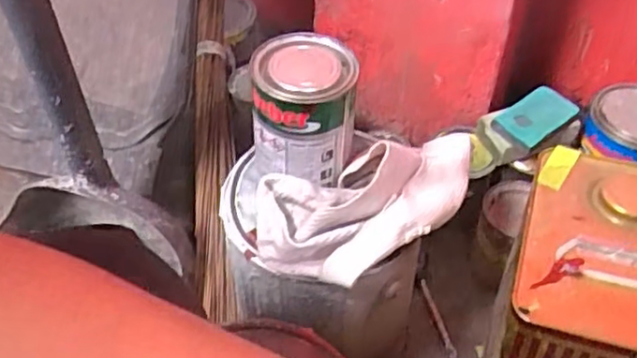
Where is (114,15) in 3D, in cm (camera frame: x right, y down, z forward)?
(-19.9, -16.0, 66.4)

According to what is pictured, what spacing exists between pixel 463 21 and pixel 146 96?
1.026 feet

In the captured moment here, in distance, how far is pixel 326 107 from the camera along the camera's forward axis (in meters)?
0.432

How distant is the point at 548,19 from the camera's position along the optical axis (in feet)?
2.308

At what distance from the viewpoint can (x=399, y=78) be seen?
69.0 centimetres

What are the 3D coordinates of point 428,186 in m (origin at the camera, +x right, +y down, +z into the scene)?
(0.077, 0.005, 0.475)

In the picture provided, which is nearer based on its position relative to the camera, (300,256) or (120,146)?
(300,256)

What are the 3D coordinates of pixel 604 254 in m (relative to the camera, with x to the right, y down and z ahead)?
(0.183, 0.048, 0.434)

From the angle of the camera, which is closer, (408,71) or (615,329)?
(615,329)

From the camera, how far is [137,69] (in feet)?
2.200

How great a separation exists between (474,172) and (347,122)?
25.9cm

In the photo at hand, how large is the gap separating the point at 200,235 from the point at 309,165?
0.240 m

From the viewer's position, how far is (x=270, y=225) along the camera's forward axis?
474mm

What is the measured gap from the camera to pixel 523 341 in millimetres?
420

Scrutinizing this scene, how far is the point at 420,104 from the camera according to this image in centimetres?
70.8

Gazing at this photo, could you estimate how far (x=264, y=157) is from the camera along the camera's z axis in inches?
18.88

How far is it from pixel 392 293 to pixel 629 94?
344mm

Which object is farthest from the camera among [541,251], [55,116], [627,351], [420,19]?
[420,19]

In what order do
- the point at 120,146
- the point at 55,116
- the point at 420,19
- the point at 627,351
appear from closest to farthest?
the point at 627,351
the point at 55,116
the point at 420,19
the point at 120,146

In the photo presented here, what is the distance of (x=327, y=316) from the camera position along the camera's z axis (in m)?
0.524

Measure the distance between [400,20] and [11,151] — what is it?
0.474 metres

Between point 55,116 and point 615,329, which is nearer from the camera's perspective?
point 615,329
